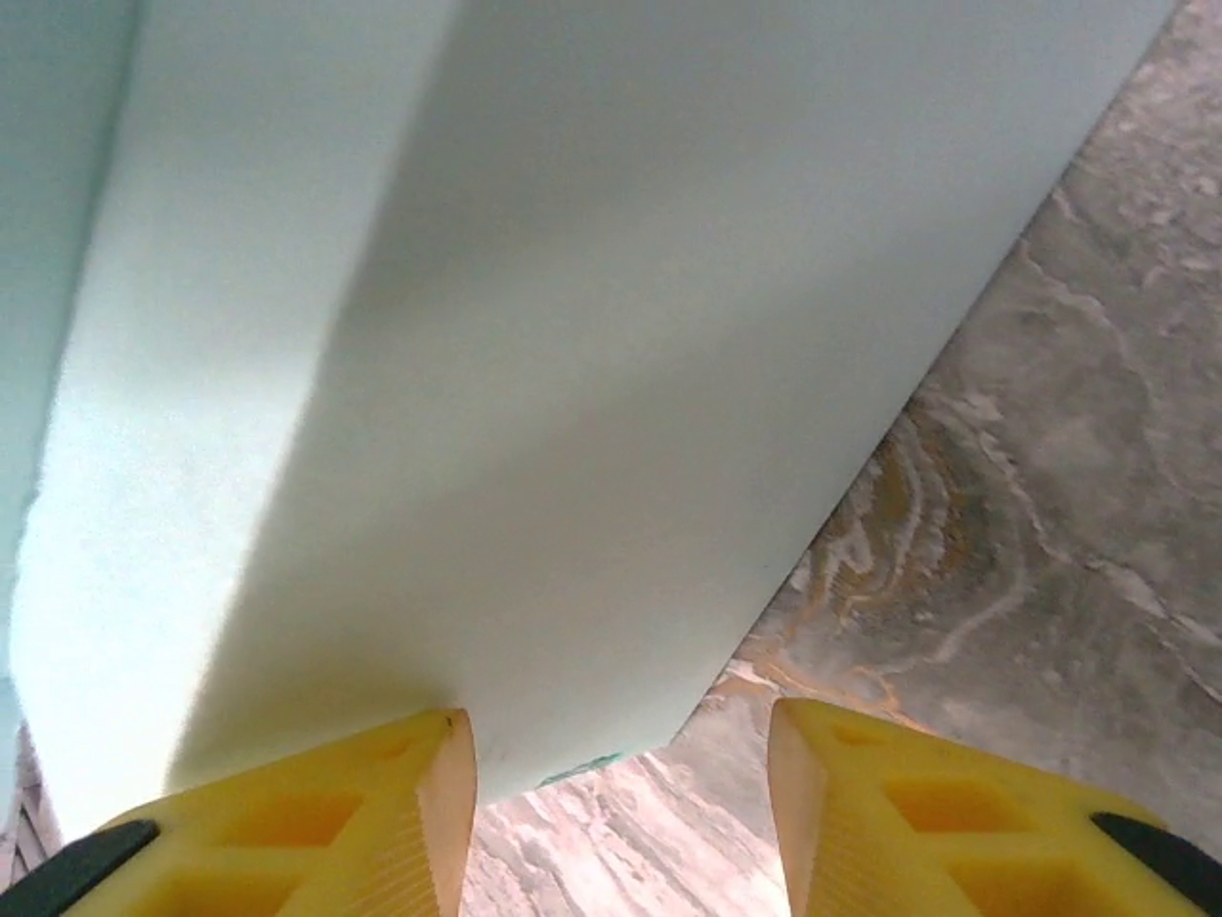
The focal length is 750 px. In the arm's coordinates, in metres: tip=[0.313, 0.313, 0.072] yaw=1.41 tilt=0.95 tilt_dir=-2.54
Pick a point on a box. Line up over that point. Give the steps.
Box: at (573, 344)
Where the gripper would land: (831, 696)
Error right in the picture ~ 0.018 m (measured in the arm's xy plane; from this camera angle, the point appears left of the landing spot)
Error up in the picture ~ 0.041 m
Picture right, in the arm's axes = (cos(yaw), sin(yaw)) = (cos(1.41), sin(1.41)) = (0.160, 0.987)
Picture up, in the arm's axes = (-sin(yaw), cos(yaw)) = (-0.987, 0.160)
Move = error right * picture right + error up * picture up = 0.018 * (0.160, 0.987) + 0.041 * (-0.987, 0.160) = (-0.038, 0.024) m
Goal = tip + move = (0.313, 0.313) + (-0.038, 0.024) = (0.275, 0.337) m
Length of the move = sqrt((-0.038)**2 + 0.024**2) = 0.045 m
Lined up already (within 0.02 m)? 0.045 >= 0.02, so no
